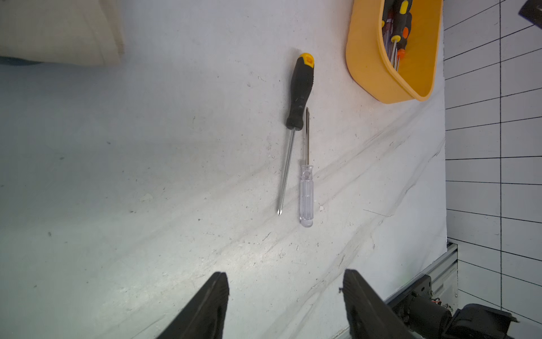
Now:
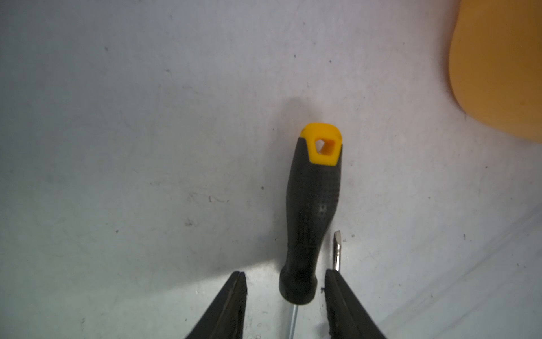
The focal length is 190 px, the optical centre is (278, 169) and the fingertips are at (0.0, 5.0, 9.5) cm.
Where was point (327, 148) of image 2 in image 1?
[308, 63]
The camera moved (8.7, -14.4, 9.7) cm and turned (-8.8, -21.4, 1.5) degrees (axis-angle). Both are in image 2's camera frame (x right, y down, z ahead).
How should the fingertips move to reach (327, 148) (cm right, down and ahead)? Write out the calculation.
Match in image 1: (308, 63)
Lens distortion: small, but non-square pixels can throw off triangulation
Estimated depth ≈ 8.2 cm
Right of the camera = (x − centre x) × depth / focal length = (327 − 278) × 8.2 / 190 = 2.1 cm
Down from the camera = (y − centre y) × depth / focal length = (148 − 169) × 8.2 / 190 = -0.9 cm
Offset = (right, down, depth) − fingertips = (2.1, -0.9, 8.2) − (0.0, 5.0, 9.5) = (2.1, -5.9, -1.3) cm
Between the fingers? no
